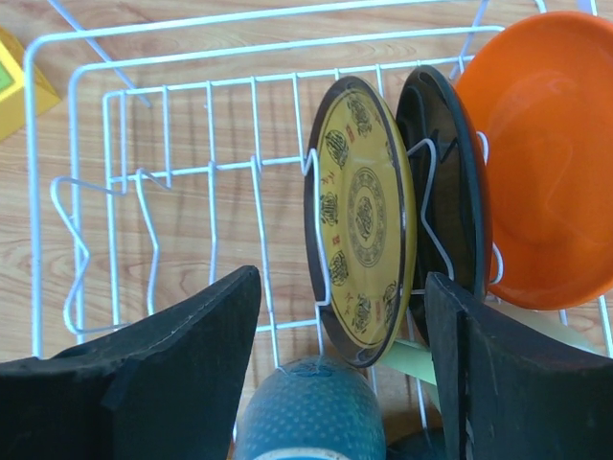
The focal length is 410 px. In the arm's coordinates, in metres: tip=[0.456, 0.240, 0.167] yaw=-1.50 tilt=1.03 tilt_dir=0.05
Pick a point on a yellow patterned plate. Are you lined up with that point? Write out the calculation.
Yellow patterned plate: pixel (368, 215)
Going straight down, the gripper lands at: (344, 283)
Offset right in the picture ~ 0.012 m
Offset up in the picture ~ 0.033 m
Picture right, in the arm's axes = (cos(yaw), sin(yaw)) = (cos(-1.50), sin(-1.50)) = (0.071, -0.997)
Picture up, in the arm's axes = (-sin(yaw), cos(yaw)) = (0.997, 0.071)
Move = offset right * picture right + offset up * picture up = 0.012 * (0.071, -0.997) + 0.033 * (0.997, 0.071) = (0.034, -0.010) m
Goal = tip + move = (0.456, 0.240) + (0.034, -0.010) = (0.490, 0.230) m
Distance to move = sqrt(0.034**2 + (-0.010)**2) = 0.035 m
Lined up (within 0.02 m)? 0.035 >= 0.02, so no
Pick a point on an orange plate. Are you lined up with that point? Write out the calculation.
Orange plate: pixel (562, 90)
Going straight down, the gripper lands at: (344, 283)
Offset right in the picture ~ 0.108 m
Offset up in the picture ~ 0.091 m
Picture right, in the arm's axes = (cos(yaw), sin(yaw)) = (cos(-1.50), sin(-1.50)) = (0.071, -0.997)
Picture up, in the arm's axes = (-sin(yaw), cos(yaw)) = (0.997, 0.071)
Move = offset right * picture right + offset up * picture up = 0.108 * (0.071, -0.997) + 0.091 * (0.997, 0.071) = (0.098, -0.101) m
Goal = tip + move = (0.456, 0.240) + (0.098, -0.101) = (0.554, 0.139) m
Distance to move = sqrt(0.098**2 + (-0.101)**2) = 0.141 m
Lined up (within 0.02 m)? 0.141 >= 0.02, so no
